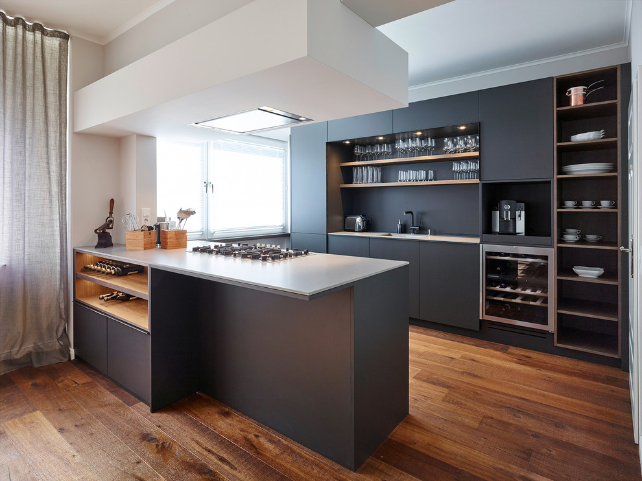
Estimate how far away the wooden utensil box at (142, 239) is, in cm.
294.9
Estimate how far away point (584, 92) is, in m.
3.082
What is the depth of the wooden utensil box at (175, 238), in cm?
307.8
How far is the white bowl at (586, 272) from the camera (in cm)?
312.7
